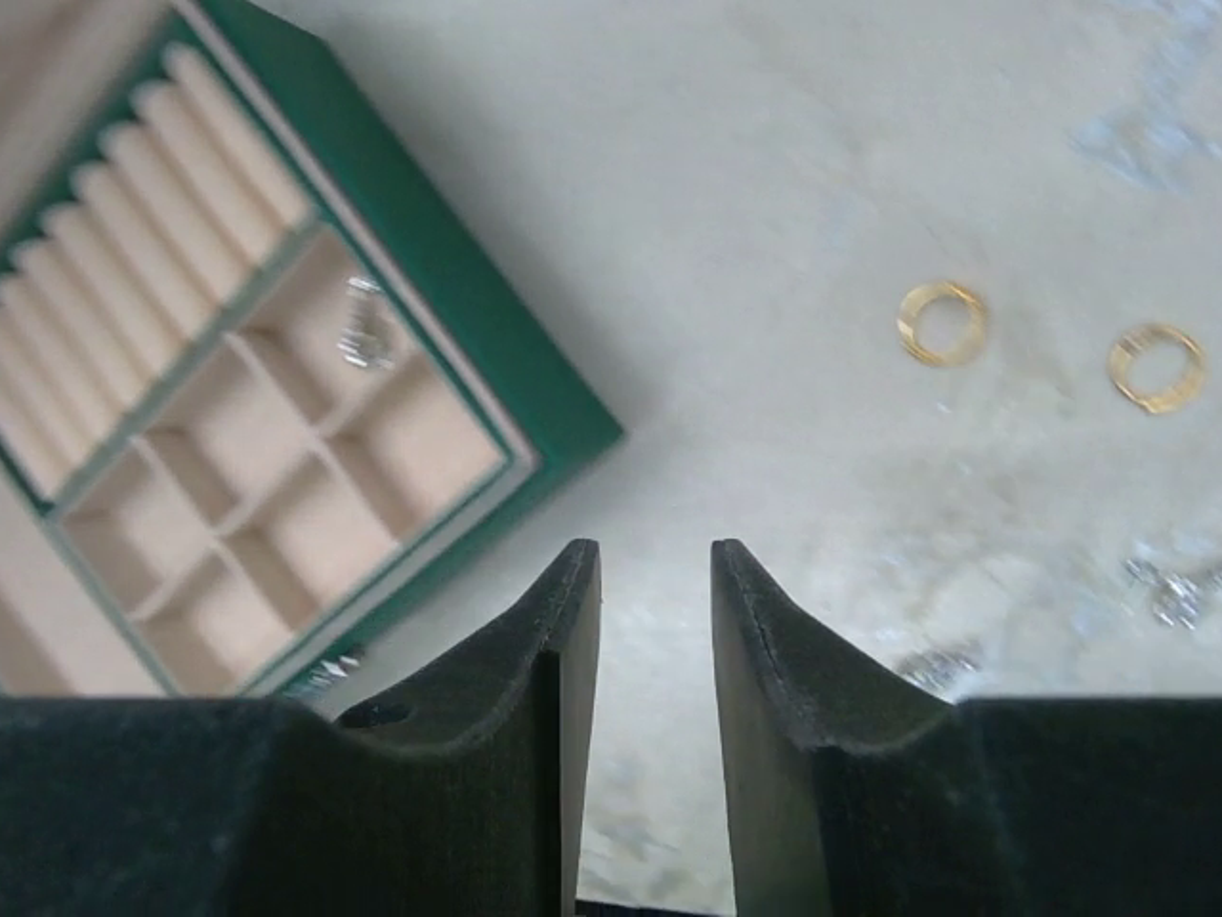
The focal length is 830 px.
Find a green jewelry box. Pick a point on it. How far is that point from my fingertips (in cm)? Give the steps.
Where the fingertips would meet: at (653, 556), depth ≈ 15.0 cm
Green jewelry box: at (233, 405), depth ≈ 25.7 cm
Forward = object depth - fingertip depth = 25.7 - 15.0 = 10.7 cm
Right of the fingertips ≈ -13.2 cm
Down from the fingertips ≈ -3.6 cm
Total distance = √(forward² + right² + down²) = √(10.7² + (-13.2)² + (-3.6)²) = 17.4 cm
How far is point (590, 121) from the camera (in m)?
0.26
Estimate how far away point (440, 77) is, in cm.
26.8
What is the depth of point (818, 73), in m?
0.24
